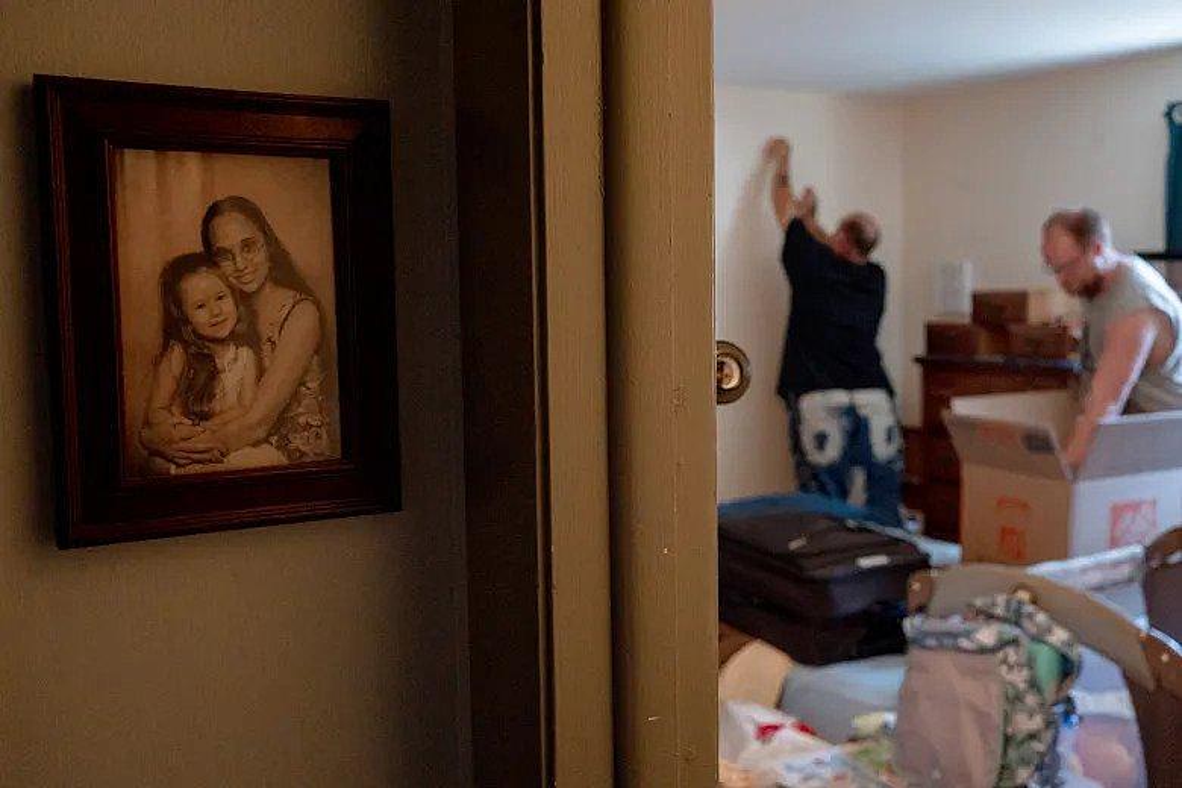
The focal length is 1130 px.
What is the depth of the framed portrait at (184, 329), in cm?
69.4
